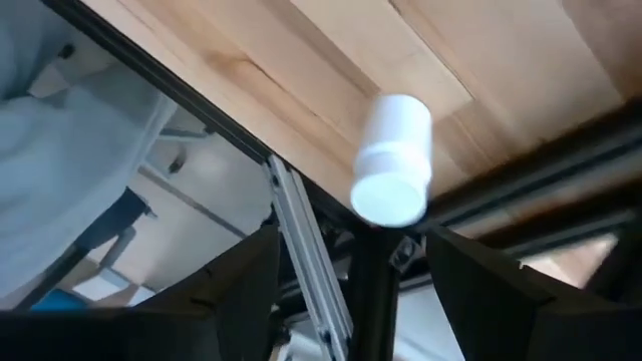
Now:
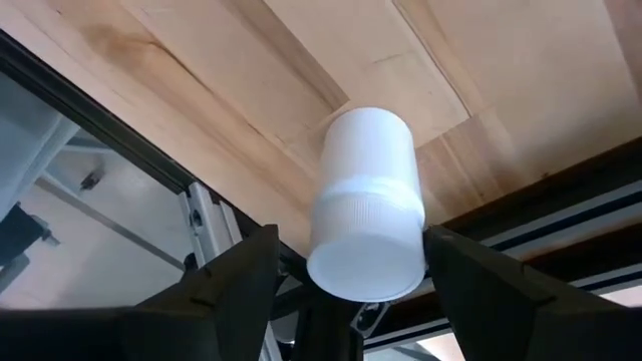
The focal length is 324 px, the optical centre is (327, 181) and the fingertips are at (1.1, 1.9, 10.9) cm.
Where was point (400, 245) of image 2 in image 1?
[410, 185]
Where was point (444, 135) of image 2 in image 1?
[455, 113]
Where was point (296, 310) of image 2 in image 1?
[350, 255]
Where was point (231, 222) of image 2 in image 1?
[299, 184]
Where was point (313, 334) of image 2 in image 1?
[359, 274]
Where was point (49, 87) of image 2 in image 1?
[180, 93]
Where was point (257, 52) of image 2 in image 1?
[314, 60]
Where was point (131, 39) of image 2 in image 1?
[232, 59]
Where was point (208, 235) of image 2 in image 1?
[284, 194]
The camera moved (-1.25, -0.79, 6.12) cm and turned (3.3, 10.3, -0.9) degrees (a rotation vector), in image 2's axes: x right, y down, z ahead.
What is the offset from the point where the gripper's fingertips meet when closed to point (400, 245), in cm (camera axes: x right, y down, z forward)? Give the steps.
Same point in image 1: (410, 185)
Lens distortion: small
Without the rotation = (410, 185) rotated by (-3.3, -10.3, 0.9) degrees = (350, 204)
Shift in x = 350 - 400 = -50 px
Pixels from centre = 350 - 327 = 23 px
Depth = (focal length × move right - pixels from centre × move ahead) / shift = (324 × (-1.25) - 23 × 6.12) / (-50) = (-405 - 140.76) / (-50) = -545.76 / (-50) = 10.9 cm
Right of the camera = (x - centre x) × depth / focal length = (400 - 327) × 10.9 / 324 = 2.5 cm
Down from the camera = (y - centre y) × depth / focal length = (245 - 181) × 10.9 / 324 = 2.2 cm
Offset = (right, down, depth) - fingertips = (2.5, 2.2, 10.9) - (1.1, 1.9, 10.9) = (1.4, 0.3, 0.0) cm
Between the fingers? yes
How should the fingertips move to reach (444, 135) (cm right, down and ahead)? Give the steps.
Same point in image 1: (455, 113)
Lens distortion: small
Without the rotation = (455, 113) rotated by (-3.3, -10.3, 0.9) degrees = (391, 137)
Shift in x = 391 - 444 = -53 px
Pixels from centre = 391 - 327 = 64 px
Depth = (focal length × move right - pixels from centre × move ahead) / shift = (324 × (-1.25) - 64 × 6.12) / (-53) = (-405 - 391.68) / (-53) = -796.68 / (-53) = 15.0 cm
Right of the camera = (x - centre x) × depth / focal length = (444 - 327) × 15.0 / 324 = 5.4 cm
Down from the camera = (y - centre y) × depth / focal length = (135 - 181) × 15.0 / 324 = -2.1 cm
Offset = (right, down, depth) - fingertips = (5.4, -2.1, 15.0) - (1.1, 1.9, 10.9) = (4.3, -4.0, 4.1) cm
Between the fingers? no
